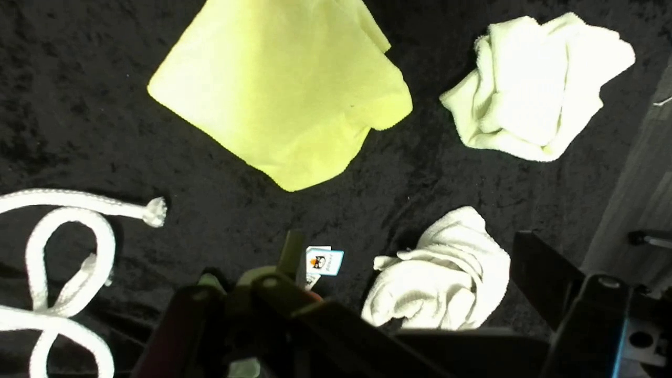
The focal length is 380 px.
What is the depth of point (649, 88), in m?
0.434
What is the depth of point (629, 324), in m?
0.111
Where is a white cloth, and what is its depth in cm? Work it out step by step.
Location: (523, 104)
Endpoints: (475, 41), (587, 122)
Size in the image = √((587 - 475)² + (122 - 41)²) = 138 px
Physical size ≈ 13.0 cm
Depth = focal length × physical size / size in the image = 380 × 13.0 / 138 = 35.8 cm
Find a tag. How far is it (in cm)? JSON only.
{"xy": [323, 259], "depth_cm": 43.7}
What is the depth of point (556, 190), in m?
0.470
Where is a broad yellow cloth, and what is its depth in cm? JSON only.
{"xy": [276, 75], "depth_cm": 31.4}
